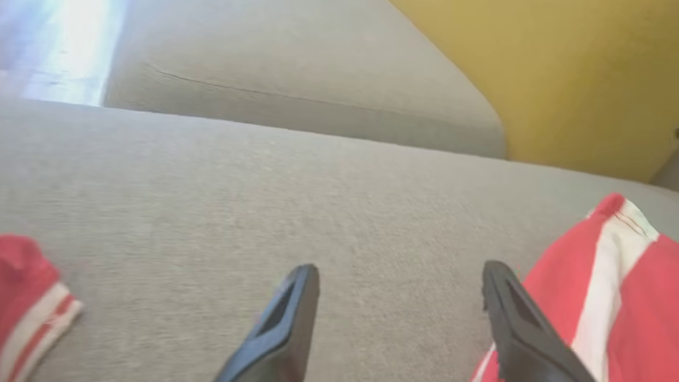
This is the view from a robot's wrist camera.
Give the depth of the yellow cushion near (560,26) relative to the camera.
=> 640 millimetres
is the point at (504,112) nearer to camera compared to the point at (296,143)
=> no
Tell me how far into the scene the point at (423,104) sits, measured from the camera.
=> 610 millimetres
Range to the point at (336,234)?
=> 262 millimetres
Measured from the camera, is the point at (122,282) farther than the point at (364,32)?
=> no
